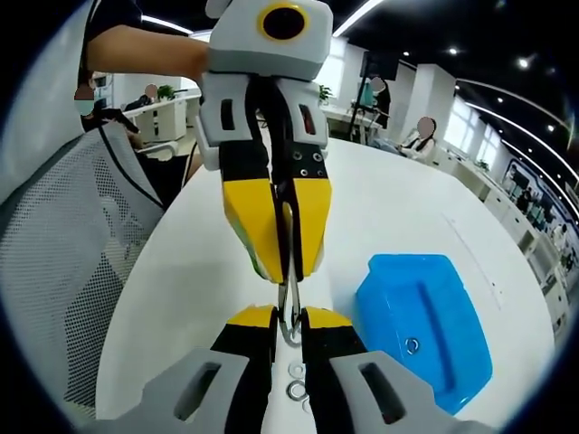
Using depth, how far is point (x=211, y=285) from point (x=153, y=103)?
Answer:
3.884 meters
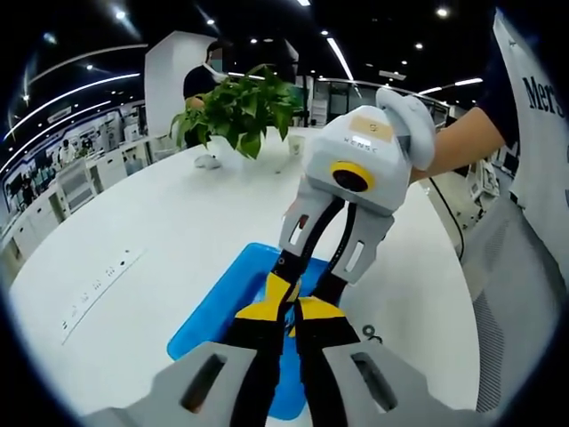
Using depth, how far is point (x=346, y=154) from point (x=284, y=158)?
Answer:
0.647 meters
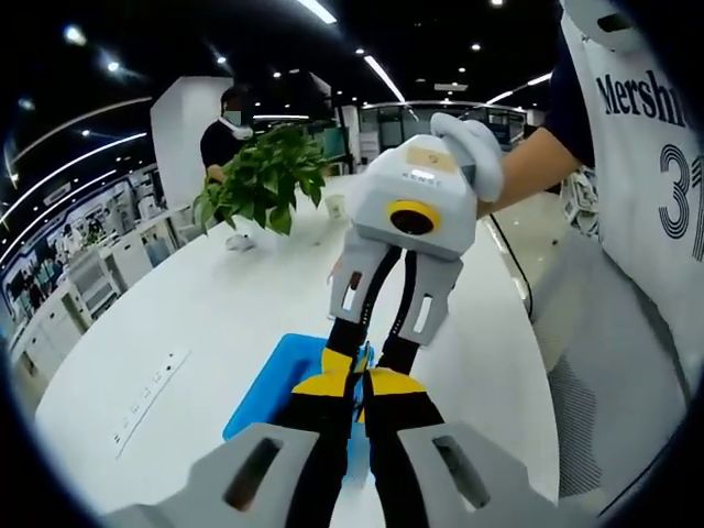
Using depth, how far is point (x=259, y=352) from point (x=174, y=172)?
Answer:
3.552 meters
